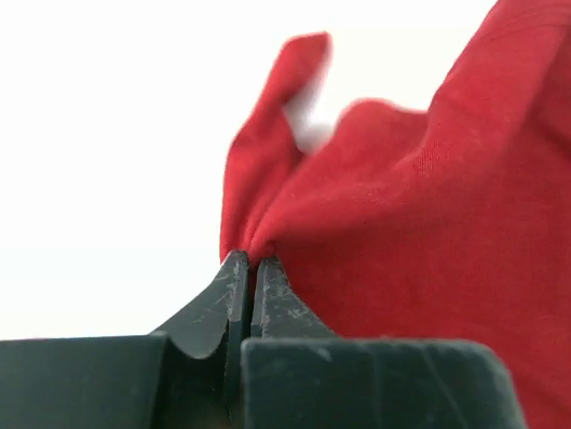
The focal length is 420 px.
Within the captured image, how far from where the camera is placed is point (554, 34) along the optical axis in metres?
0.172

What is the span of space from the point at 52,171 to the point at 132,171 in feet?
0.323

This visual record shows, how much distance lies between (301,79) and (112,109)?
17.3 centimetres

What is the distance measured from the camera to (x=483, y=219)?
0.605 feet

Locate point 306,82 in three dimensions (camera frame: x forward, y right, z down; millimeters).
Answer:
(234, 11, -73)

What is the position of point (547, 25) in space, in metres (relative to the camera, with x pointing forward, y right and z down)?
(0.173, 0.107, -0.077)

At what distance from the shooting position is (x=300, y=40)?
23.5cm

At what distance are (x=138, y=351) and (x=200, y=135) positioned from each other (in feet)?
0.874

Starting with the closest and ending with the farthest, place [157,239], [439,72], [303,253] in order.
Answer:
[303,253], [439,72], [157,239]

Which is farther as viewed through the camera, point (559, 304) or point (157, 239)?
point (157, 239)

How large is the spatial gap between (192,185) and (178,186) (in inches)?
0.50

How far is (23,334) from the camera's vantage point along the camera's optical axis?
1.270 ft

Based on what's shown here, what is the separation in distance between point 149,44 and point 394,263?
22.9 centimetres

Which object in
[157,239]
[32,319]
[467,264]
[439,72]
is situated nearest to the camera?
[467,264]

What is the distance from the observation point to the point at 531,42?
0.174m

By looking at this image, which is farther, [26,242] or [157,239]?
[26,242]

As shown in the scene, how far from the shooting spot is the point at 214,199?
11.21 inches

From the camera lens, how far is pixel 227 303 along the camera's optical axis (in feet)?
0.312

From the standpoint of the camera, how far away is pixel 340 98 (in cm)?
24.1

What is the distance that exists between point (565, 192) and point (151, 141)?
0.257 m

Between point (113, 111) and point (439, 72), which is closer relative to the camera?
point (439, 72)

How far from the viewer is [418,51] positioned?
0.221m

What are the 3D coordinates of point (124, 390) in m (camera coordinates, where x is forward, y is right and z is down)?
(0.032, -0.012, 0.013)
